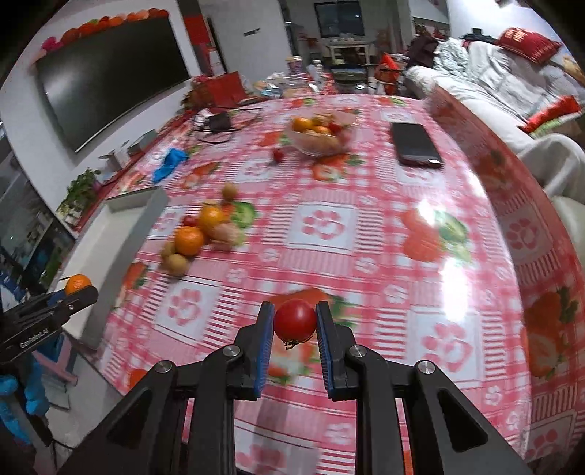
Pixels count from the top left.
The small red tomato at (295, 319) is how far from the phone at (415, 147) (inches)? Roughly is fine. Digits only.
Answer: 14
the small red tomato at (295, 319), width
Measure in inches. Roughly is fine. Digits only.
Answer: 1
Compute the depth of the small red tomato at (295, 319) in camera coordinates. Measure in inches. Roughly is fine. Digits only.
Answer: 4
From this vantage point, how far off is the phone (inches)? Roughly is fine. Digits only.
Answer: 12
